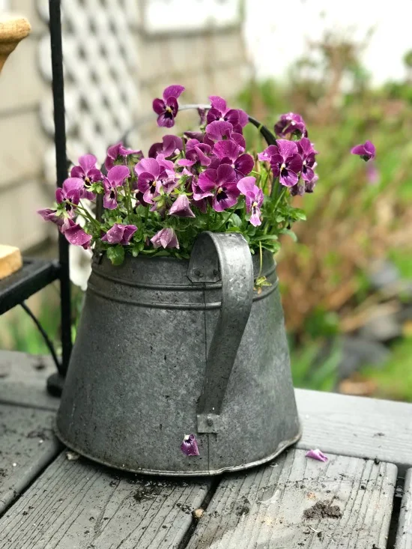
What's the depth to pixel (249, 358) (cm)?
96.5 centimetres.
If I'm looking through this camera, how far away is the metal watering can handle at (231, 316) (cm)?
88.5 centimetres.
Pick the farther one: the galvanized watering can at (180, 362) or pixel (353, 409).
Pixel (353, 409).
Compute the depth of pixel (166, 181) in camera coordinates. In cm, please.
90.5 centimetres.
